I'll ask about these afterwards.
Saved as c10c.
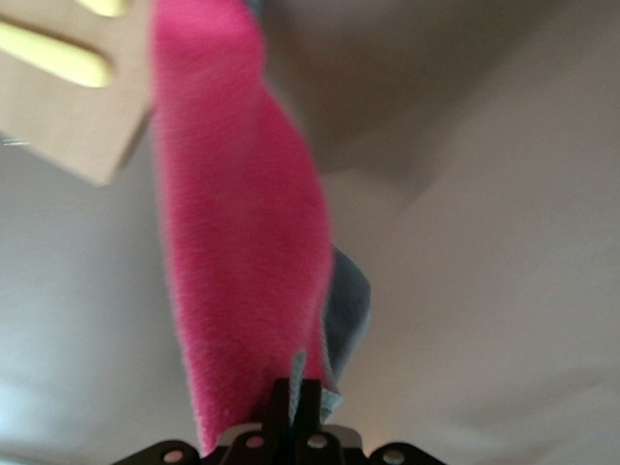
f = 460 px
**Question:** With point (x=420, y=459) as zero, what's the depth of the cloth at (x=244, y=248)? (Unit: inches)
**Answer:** 2.9 inches.

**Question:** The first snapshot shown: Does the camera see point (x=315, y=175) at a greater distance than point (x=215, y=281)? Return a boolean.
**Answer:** True

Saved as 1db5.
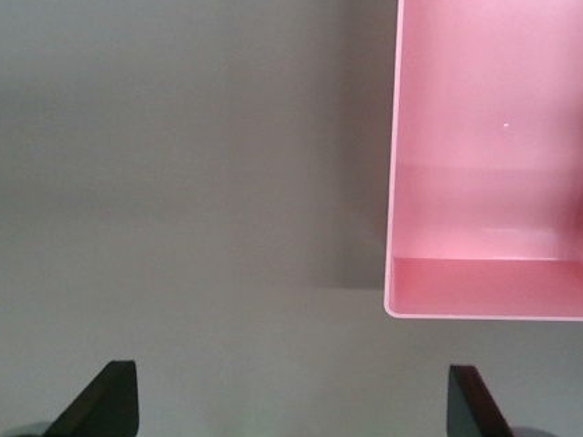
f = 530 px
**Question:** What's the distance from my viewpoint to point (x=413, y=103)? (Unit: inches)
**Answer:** 20.1 inches.

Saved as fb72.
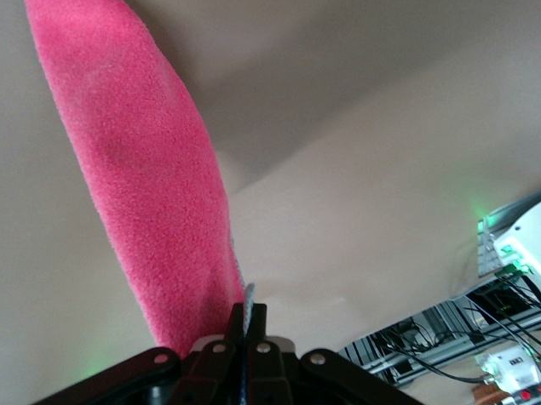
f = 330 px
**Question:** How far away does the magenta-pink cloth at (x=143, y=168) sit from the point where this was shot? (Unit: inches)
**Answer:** 6.5 inches.

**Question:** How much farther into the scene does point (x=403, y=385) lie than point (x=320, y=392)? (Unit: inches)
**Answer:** 45.3 inches.

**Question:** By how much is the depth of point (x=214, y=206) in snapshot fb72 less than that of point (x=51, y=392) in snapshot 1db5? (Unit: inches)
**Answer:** 21.1 inches.

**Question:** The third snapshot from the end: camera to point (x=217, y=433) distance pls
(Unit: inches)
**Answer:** 6.0 inches.

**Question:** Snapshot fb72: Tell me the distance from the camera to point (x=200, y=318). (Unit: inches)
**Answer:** 6.2 inches.

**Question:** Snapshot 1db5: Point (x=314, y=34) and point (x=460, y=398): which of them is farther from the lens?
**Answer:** Point (x=314, y=34).

